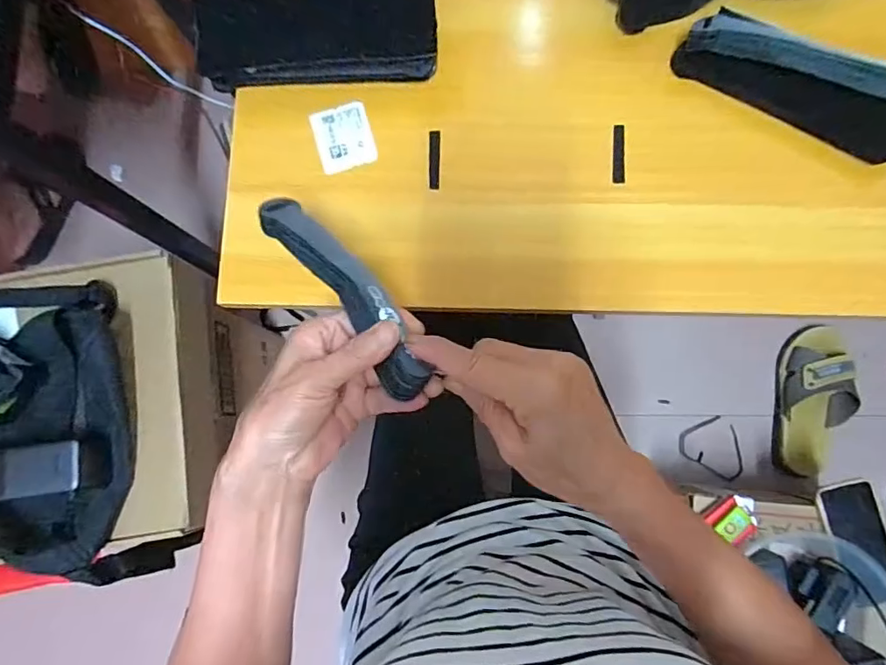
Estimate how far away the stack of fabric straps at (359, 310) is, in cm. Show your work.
Edges: (275, 198), (422, 391)
Real size across the view ≈ 15.3 cm
Apparent size = √((422 − 275)² + (391 − 198)²) = 243 px
Focal length ≈ 510 px
Depth = focal length × real size / apparent size = 510 × 15.3 / 243 = 32.1 cm
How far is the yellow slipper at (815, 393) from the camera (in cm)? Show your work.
Edges: (823, 324), (813, 481)
Real size across the view ≈ 26.3 cm
Apparent size = √((823 − 813)² + (481 − 324)²) = 157 px
Depth = focal length × real size / apparent size = 510 × 26.3 / 157 = 85.4 cm
